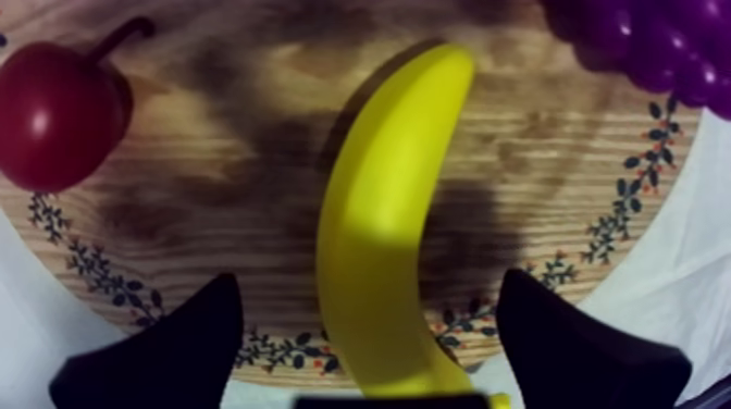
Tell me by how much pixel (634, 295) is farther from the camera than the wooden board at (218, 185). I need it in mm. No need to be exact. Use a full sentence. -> The depth gap between the wooden board at (218, 185) and the farther pixel (634, 295) is 37mm.
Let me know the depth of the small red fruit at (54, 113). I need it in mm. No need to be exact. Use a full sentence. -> The distance between the camera and the small red fruit at (54, 113) comes out to 96mm.
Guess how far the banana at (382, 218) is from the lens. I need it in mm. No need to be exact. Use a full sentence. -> The banana at (382, 218) has a depth from the camera of 125mm.
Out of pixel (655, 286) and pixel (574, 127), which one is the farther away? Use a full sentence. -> Seen from the camera, of pixel (655, 286) and pixel (574, 127) the further one is pixel (655, 286).
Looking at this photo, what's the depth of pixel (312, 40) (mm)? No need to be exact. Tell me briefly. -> The range from the camera to pixel (312, 40) is 139mm.
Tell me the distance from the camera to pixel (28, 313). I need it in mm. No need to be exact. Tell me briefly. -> The distance between the lens and pixel (28, 313) is 171mm.
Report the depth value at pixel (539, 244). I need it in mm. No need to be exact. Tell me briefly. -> The z-distance from the camera to pixel (539, 244) is 163mm.
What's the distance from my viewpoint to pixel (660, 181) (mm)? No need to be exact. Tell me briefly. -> From the viewpoint of this photo, pixel (660, 181) is 152mm away.
